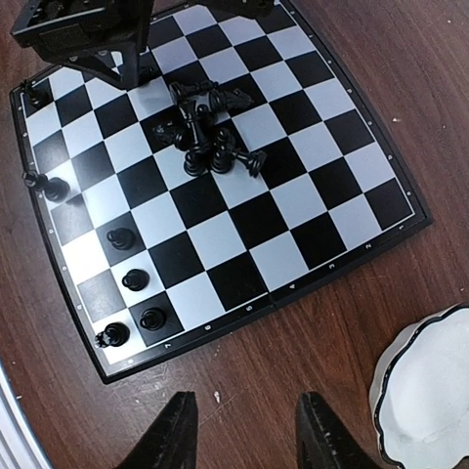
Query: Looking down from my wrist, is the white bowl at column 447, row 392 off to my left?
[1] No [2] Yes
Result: 1
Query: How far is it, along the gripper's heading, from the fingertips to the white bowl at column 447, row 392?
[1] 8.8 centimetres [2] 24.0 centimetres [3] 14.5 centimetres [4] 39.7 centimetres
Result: 1
